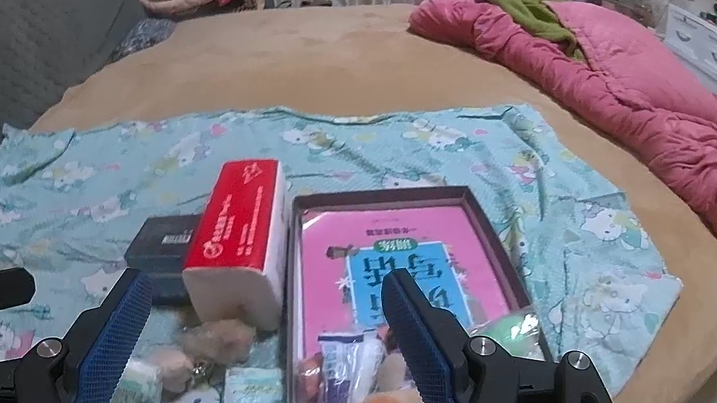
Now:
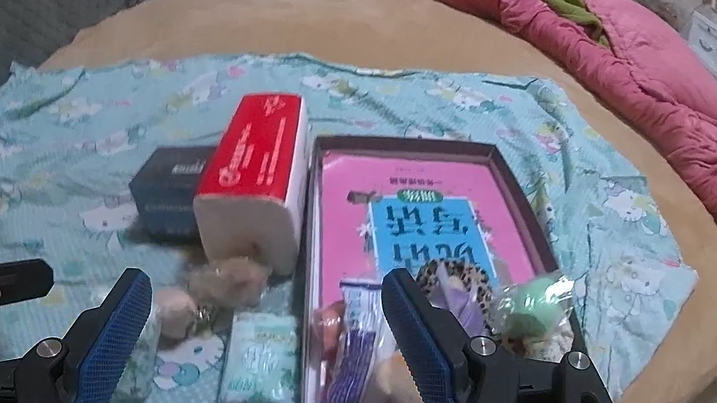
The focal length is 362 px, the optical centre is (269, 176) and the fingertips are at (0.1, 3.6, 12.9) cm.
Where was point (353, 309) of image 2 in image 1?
[330, 361]
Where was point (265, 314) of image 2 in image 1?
[254, 368]
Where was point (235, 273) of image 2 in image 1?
[224, 335]
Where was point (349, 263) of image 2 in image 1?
[328, 315]
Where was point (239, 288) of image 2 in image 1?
[228, 348]
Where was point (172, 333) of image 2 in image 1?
[173, 388]
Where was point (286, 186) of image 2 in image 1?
[264, 256]
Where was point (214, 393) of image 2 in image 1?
out of view
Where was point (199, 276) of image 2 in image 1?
[193, 338]
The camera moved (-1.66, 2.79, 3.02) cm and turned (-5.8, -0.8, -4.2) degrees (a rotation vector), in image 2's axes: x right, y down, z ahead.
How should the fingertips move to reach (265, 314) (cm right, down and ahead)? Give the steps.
Same point in image 1: (254, 368)
Lens distortion: too large to triangulate
Depth ≈ 25.3 cm
Right of the camera ≈ -0.3 cm
Down from the camera ≈ 10.1 cm
Offset = (right, down, depth) - fingertips = (-0.3, 10.1, 25.3) - (0.1, 3.6, 12.9) = (-0.4, 6.5, 12.4) cm
Between the fingers? no
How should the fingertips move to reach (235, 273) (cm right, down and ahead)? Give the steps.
Same point in image 1: (224, 335)
Lens distortion: too large to triangulate
Depth ≈ 25.9 cm
Right of the camera ≈ -2.5 cm
Down from the camera ≈ 7.1 cm
Offset = (right, down, depth) - fingertips = (-2.5, 7.1, 25.9) - (0.1, 3.6, 12.9) = (-2.6, 3.5, 13.0) cm
Between the fingers? no
